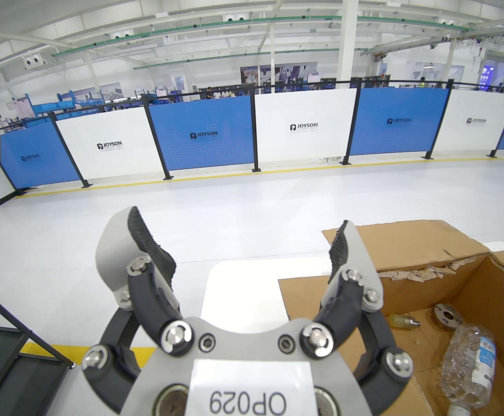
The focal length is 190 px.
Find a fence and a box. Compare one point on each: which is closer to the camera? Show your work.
Fence: pixel (312, 120), depth ≈ 264.8 cm
Box: pixel (426, 263), depth ≈ 31.1 cm
Comparison: 31.1 < 264.8
Closer to the camera: box
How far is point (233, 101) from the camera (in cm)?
250.0
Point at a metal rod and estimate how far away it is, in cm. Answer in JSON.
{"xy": [427, 156], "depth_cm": 296.9}
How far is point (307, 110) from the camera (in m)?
2.570
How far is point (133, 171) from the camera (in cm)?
291.0
